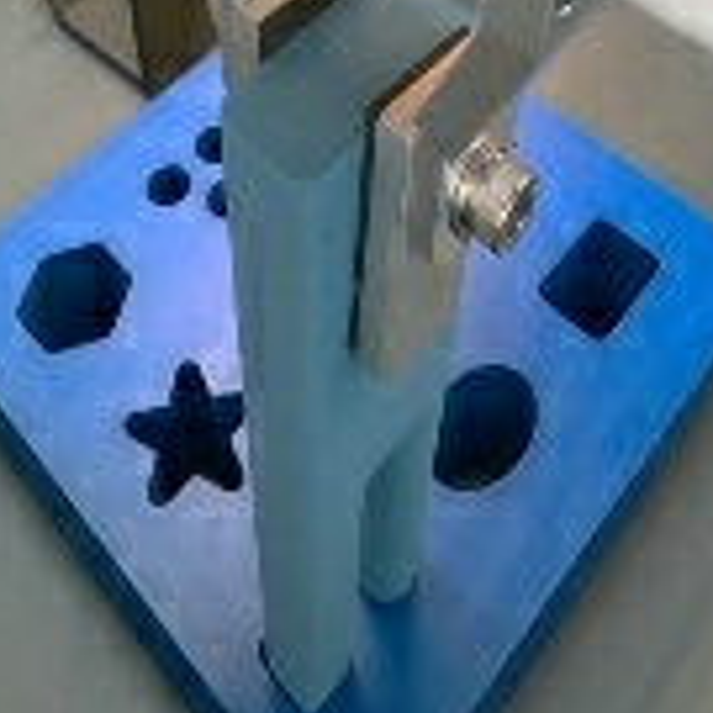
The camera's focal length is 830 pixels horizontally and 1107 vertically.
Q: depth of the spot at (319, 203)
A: I'd say 0.117 metres.
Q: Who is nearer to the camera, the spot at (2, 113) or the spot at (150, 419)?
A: The spot at (150, 419) is closer to the camera.
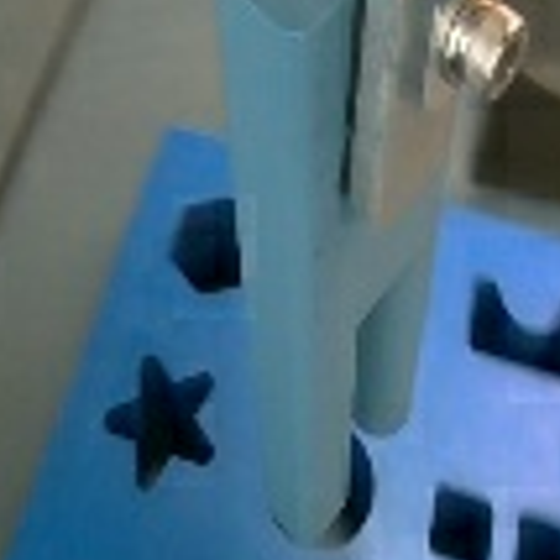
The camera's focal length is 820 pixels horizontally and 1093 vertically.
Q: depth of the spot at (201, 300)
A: I'd say 0.356 metres.
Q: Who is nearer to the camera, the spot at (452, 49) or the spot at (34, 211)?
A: The spot at (452, 49) is closer to the camera.
